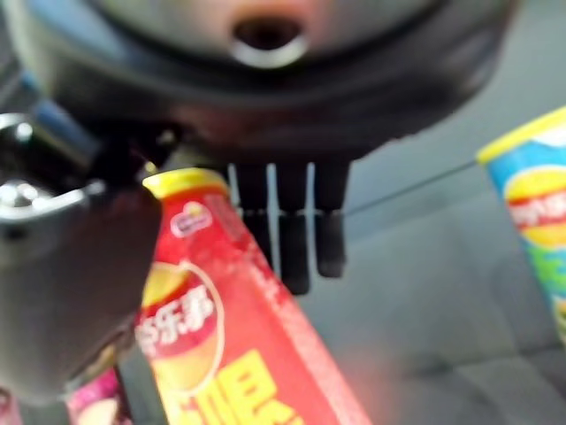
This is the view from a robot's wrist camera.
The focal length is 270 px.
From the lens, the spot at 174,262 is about 3.2 inches away.
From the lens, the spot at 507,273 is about 10.8 inches away.
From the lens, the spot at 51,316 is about 2.3 inches away.
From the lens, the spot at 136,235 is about 2.6 inches away.
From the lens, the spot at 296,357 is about 3.2 inches away.
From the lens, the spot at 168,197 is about 3.4 inches away.
